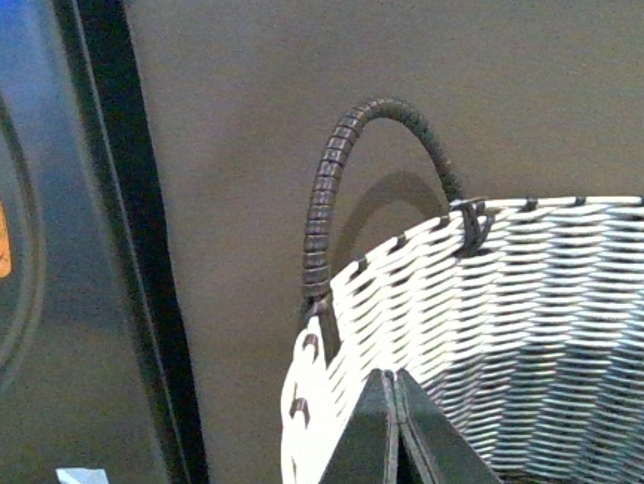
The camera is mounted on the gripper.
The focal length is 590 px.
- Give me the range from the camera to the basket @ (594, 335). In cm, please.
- 42.8 cm
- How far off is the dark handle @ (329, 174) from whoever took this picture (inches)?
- 10.4 in
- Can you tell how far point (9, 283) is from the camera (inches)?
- 16.4 in
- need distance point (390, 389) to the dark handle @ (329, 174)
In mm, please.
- 182 mm
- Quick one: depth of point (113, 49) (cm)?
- 36.4 cm
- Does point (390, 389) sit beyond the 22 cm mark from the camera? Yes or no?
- no
